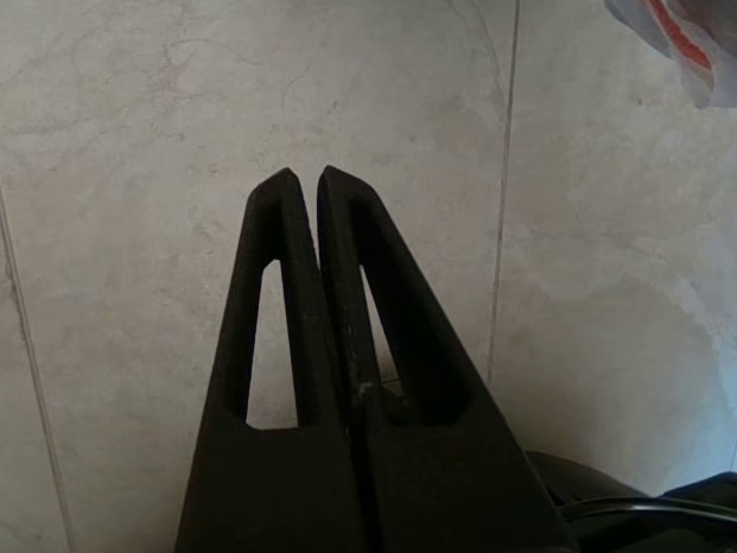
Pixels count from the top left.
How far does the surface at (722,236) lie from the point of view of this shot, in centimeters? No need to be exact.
64 centimeters
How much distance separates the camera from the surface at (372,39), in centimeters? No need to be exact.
42 centimeters
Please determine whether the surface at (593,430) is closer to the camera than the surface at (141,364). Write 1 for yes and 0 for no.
0
